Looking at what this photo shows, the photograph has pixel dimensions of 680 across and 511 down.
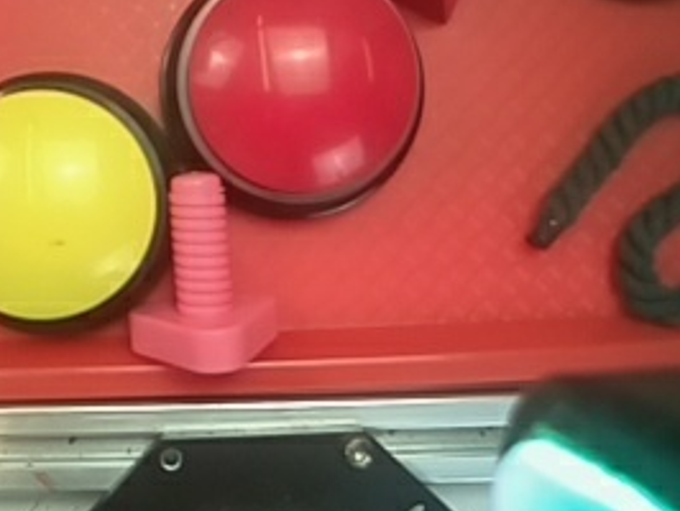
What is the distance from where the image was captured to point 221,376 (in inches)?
10.90

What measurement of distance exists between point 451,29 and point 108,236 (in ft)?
0.459

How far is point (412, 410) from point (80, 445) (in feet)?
0.367

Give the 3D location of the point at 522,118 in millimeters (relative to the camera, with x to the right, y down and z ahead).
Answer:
(64, -48, 306)

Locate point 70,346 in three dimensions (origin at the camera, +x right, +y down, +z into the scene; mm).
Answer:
(-88, 31, 273)

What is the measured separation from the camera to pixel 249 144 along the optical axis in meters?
0.263

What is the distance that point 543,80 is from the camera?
0.307 metres

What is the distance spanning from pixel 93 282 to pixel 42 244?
20mm

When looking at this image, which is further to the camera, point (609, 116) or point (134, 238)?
point (609, 116)

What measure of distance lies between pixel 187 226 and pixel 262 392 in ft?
0.205

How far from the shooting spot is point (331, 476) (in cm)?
27.6

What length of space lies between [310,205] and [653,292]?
12.5 centimetres

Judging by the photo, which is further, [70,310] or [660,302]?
[660,302]

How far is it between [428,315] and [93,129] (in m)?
0.130

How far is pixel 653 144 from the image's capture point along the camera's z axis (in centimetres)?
31.4

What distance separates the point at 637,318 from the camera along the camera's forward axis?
31.5cm

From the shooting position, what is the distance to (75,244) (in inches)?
9.72

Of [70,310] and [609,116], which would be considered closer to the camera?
[70,310]

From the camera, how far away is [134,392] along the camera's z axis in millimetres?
273

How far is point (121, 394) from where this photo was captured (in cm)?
27.3

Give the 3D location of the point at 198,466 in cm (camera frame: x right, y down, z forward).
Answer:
(-4.5, 6.8, 27.2)
